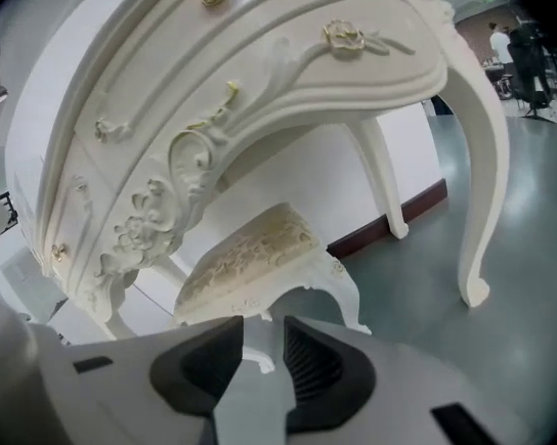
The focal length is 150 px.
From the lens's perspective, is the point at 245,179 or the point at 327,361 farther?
the point at 245,179

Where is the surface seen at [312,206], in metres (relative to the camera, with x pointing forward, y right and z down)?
(0.629, 0.140, -0.067)

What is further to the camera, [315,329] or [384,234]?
[384,234]

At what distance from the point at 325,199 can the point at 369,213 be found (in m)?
0.225

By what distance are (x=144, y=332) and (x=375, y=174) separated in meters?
2.365

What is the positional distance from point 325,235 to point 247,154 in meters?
0.475

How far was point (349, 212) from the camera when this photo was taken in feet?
2.141

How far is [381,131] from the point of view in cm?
41.2

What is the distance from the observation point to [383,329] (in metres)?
0.331

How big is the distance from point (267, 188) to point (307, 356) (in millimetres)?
556

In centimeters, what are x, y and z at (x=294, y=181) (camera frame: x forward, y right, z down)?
(58.2, 6.1, -15.5)

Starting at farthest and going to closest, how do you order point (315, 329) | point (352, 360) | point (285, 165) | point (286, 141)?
point (285, 165), point (286, 141), point (315, 329), point (352, 360)

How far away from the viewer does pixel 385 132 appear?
480 millimetres

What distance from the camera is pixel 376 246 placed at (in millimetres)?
627

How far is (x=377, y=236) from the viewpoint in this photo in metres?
0.660

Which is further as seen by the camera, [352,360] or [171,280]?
[171,280]

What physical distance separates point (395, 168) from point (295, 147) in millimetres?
403

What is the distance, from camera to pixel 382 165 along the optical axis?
1.555 feet

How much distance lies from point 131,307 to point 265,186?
1564 millimetres

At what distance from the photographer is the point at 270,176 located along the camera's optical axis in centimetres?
56.7

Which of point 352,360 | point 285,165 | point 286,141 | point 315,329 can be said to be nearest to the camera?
point 352,360

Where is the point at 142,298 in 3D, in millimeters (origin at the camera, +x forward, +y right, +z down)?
(848, -1042, 569)

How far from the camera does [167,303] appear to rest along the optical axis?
0.878 m
